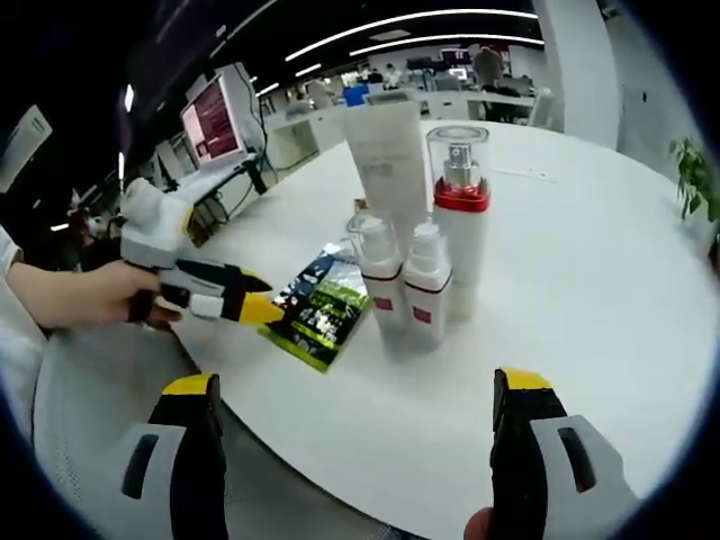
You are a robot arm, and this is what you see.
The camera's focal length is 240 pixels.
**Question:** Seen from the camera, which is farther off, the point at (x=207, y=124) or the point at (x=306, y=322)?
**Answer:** The point at (x=207, y=124).

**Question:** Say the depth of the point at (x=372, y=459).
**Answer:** Around 14.3 centimetres.

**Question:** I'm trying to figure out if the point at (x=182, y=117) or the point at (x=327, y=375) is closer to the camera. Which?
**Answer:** The point at (x=327, y=375).

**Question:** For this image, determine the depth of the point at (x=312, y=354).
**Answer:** Around 22.7 centimetres.

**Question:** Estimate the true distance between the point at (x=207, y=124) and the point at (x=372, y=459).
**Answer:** Around 78.6 centimetres.

